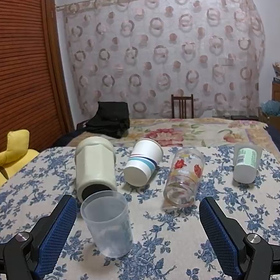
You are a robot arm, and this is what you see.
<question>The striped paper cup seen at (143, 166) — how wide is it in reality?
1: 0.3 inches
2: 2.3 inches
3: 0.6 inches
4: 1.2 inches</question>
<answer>2</answer>
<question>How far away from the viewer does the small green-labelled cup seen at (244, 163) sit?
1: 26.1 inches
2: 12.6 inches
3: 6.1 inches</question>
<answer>2</answer>
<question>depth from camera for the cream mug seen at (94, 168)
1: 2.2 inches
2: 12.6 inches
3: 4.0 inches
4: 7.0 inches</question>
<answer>2</answer>
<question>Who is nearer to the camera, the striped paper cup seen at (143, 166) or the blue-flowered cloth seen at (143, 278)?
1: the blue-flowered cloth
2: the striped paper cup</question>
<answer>1</answer>
